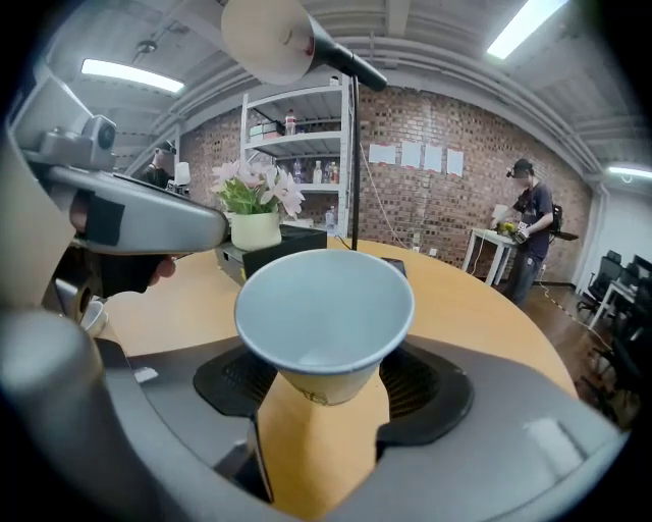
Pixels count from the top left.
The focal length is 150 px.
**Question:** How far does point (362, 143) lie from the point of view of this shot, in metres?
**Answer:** 1.45

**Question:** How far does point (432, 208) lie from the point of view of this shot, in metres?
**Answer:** 1.53

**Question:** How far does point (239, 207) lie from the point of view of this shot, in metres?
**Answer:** 0.29

